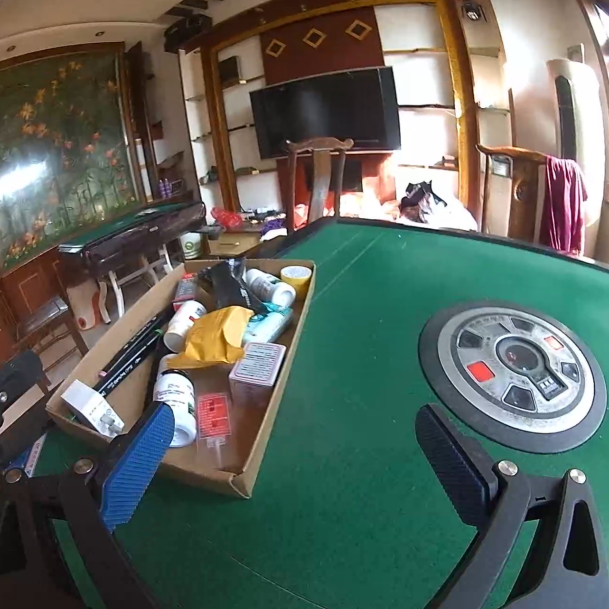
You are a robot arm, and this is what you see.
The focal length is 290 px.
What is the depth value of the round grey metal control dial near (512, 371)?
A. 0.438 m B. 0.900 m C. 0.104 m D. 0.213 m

D.

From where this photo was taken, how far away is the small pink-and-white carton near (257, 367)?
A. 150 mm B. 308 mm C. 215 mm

C.

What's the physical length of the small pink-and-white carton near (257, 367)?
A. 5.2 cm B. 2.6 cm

A.

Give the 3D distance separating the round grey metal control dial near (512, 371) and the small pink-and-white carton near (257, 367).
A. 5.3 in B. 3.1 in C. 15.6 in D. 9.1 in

D.

